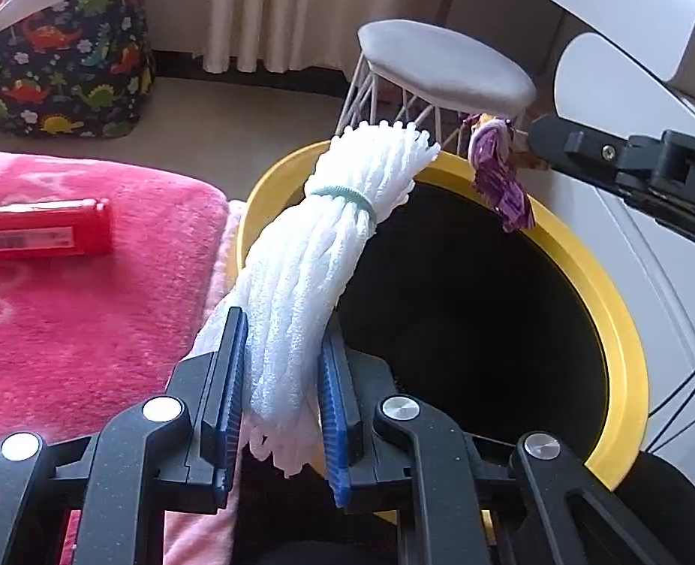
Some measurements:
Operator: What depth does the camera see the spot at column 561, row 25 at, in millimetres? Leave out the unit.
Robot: 1226
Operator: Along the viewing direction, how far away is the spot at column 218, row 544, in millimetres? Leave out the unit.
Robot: 176
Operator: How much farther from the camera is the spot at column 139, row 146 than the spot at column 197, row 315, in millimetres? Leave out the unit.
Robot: 837
